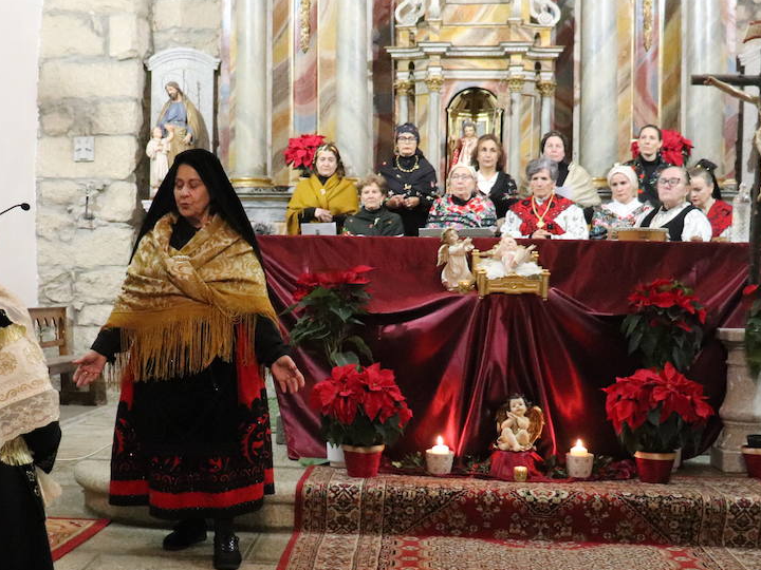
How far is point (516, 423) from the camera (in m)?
4.922
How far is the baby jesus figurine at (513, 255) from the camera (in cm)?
508.4
